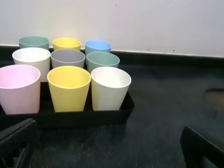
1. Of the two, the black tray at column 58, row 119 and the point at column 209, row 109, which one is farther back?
point at column 209, row 109
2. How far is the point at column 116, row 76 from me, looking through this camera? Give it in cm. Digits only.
30.4
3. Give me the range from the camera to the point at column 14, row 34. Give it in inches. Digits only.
16.2
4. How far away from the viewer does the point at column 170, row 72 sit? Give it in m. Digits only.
0.536
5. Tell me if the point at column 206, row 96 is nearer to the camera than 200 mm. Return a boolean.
false
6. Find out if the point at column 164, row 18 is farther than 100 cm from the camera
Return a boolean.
false
